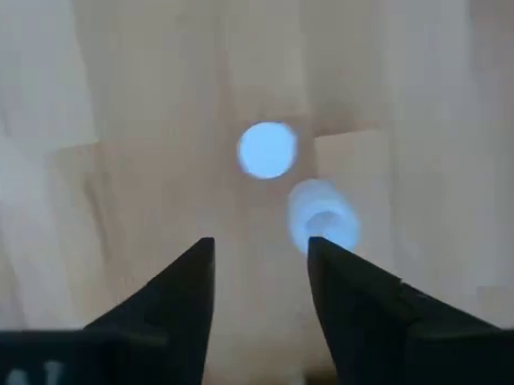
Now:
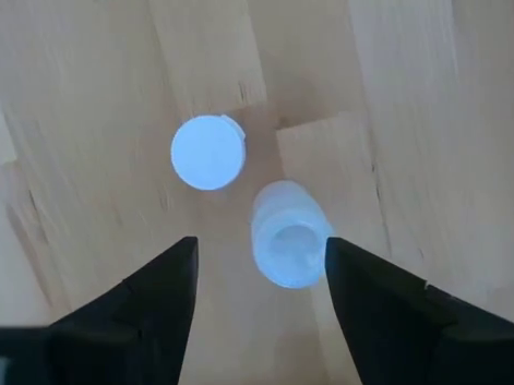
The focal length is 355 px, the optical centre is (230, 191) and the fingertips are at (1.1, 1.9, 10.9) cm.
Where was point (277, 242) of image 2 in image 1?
[311, 225]
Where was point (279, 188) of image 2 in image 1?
[312, 184]
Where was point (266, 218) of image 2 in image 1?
[302, 206]
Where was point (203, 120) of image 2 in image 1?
[267, 126]
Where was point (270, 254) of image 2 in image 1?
[305, 232]
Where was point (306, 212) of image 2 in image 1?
[335, 202]
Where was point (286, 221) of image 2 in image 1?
[320, 208]
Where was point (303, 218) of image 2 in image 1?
[334, 207]
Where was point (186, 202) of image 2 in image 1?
[237, 189]
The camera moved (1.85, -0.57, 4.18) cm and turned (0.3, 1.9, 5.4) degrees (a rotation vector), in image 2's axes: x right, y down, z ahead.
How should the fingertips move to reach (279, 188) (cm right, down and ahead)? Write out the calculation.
Same point in image 1: (312, 184)
Lens distortion: small
With the camera's turn undone = (312, 184) rotated by (-0.3, -1.9, -5.4) degrees = (299, 179)
Parallax in x = 299 - 279 = 20 px
Pixels from centre = 299 - 230 = 69 px
Depth = (focal length * move right - pixels from centre * move ahead) / parallax = (355 * 1.85 - 69 * 4.18) / 20 = (656.75 - 288.42) / 20 = 368.33 / 20 = 18.4 cm
Right of the camera = (x - centre x) * depth / focal length = (279 - 230) * 18.4 / 355 = 2.5 cm
Down from the camera = (y - centre y) * depth / focal length = (188 - 191) * 18.4 / 355 = -0.2 cm
Offset = (right, down, depth) - fingertips = (2.5, -0.2, 18.4) - (1.1, 1.9, 10.9) = (1.4, -2.1, 7.5) cm
Is that point where the fingertips would close? no
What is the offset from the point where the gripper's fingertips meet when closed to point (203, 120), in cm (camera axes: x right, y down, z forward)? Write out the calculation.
Same point in image 1: (267, 126)
Lens distortion: small
With the camera's turn undone = (267, 126) rotated by (-0.3, -1.9, -5.4) degrees = (249, 125)
Parallax in x = 249 - 203 = 46 px
Pixels from centre = 249 - 230 = 19 px
Depth = (focal length * move right - pixels from centre * move ahead) / parallax = (355 * 1.85 - 19 * 4.18) / 46 = (656.75 - 79.42) / 46 = 577.33 / 46 = 12.6 cm
Right of the camera = (x - centre x) * depth / focal length = (203 - 230) * 12.6 / 355 = -1.0 cm
Down from the camera = (y - centre y) * depth / focal length = (120 - 191) * 12.6 / 355 = -2.5 cm
Offset = (right, down, depth) - fingertips = (-1.0, -2.5, 12.6) - (1.1, 1.9, 10.9) = (-2.1, -4.4, 1.7) cm
Is that point where the fingertips would close? no
